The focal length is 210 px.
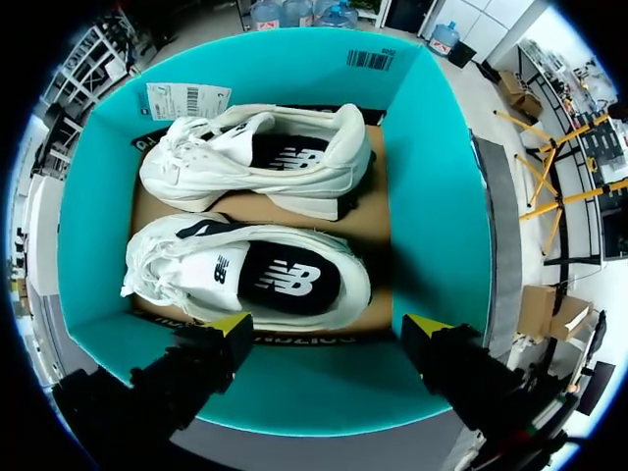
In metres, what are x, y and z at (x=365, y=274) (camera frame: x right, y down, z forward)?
(0.021, 0.019, 0.118)

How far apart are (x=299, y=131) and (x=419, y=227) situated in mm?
149

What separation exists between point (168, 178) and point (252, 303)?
0.509ft

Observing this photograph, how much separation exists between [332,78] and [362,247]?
191 mm

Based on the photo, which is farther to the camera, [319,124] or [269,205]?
[269,205]

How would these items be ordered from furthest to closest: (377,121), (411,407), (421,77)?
(377,121)
(421,77)
(411,407)

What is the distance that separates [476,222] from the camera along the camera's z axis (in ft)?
0.321

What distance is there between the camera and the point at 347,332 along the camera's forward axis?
22.4cm

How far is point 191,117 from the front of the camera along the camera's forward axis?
15.4cm

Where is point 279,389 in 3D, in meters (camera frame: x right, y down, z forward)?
(-0.035, 0.105, 0.117)

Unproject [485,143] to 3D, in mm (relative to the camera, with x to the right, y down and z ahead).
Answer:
(298, -186, 275)

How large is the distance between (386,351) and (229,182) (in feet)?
0.698

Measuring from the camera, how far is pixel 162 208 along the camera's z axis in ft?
0.728

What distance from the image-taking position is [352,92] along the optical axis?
182 mm

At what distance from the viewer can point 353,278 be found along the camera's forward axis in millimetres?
119

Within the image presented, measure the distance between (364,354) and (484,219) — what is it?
157mm

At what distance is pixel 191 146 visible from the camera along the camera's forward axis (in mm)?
148

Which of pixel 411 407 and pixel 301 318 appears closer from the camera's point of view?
pixel 411 407

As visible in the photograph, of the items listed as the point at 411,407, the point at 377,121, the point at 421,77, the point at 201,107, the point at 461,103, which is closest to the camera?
the point at 411,407

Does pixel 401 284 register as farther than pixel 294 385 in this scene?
Yes

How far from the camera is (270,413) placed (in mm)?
88

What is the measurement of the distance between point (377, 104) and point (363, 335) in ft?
0.902

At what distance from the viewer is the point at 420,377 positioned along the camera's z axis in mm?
124
